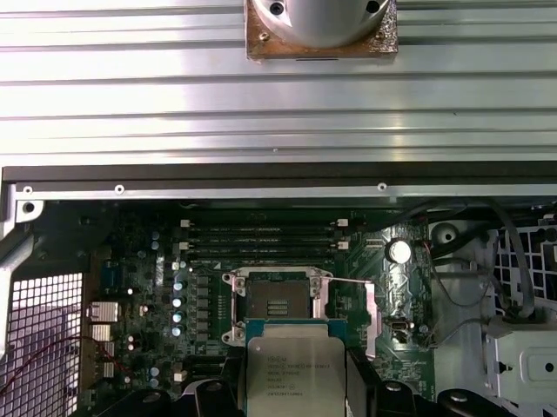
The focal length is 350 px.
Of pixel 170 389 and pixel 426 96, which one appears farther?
pixel 426 96

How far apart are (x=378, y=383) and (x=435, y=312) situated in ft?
0.837

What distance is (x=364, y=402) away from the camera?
0.361ft

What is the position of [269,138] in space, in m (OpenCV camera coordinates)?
(-0.010, -0.078, 0.361)

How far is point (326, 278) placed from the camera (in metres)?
0.314

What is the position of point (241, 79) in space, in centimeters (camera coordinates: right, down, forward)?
(-4.0, -14.2, 36.6)

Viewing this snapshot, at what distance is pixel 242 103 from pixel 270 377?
0.946ft

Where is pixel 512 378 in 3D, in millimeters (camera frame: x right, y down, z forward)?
(159, 113, 232)

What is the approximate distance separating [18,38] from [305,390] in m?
0.464

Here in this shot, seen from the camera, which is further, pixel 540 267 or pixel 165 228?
pixel 165 228

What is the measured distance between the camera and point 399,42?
14.36 inches

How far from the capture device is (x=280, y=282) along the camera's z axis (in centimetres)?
31.9

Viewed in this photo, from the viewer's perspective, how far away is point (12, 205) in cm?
18.4

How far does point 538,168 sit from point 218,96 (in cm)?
29.2

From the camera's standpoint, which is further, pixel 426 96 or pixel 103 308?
pixel 426 96

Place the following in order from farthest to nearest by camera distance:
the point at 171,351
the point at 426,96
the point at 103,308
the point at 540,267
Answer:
the point at 426,96, the point at 171,351, the point at 103,308, the point at 540,267

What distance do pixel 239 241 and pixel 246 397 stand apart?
0.189 metres

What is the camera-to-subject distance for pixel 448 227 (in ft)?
1.113

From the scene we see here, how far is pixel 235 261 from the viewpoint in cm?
32.4

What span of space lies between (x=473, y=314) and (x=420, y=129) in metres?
0.193

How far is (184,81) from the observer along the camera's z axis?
1.206 feet

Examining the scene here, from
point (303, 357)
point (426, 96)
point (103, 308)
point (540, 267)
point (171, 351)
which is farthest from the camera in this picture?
point (426, 96)

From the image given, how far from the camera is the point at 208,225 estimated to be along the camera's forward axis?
327mm
